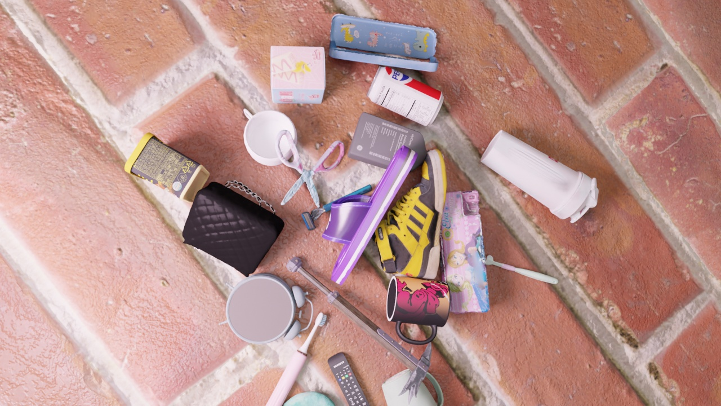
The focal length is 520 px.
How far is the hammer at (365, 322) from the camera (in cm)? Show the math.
Edges: (300, 258), (426, 404)
Actual size parallel to the image plane ≈ 34.8 cm
Apparent size = √((426 - 300)² + (404 - 258)²) = 193 px
Depth = focal length · actual size / apparent size = 520 · 34.8 / 193 = 93.8 cm
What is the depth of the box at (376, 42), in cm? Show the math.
Edges: (330, 35), (436, 51)
Actual size parallel to the image plane ≈ 20.4 cm
Apparent size = √((436 - 330)² + (51 - 35)²) = 107 px
Depth = focal length · actual size / apparent size = 520 · 20.4 / 107 = 99.1 cm
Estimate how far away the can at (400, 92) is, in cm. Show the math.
Edges: (372, 80), (439, 111)
Actual size parallel to the image plane ≈ 13.8 cm
Apparent size = √((439 - 372)² + (111 - 80)²) = 74 px
Depth = focal length · actual size / apparent size = 520 · 13.8 / 74 = 97.0 cm
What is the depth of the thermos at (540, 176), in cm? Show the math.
Edges: (485, 149), (595, 206)
Actual size parallel to the image plane ≈ 23.6 cm
Apparent size = √((595 - 485)² + (206 - 149)²) = 124 px
Depth = focal length · actual size / apparent size = 520 · 23.6 / 124 = 99.0 cm
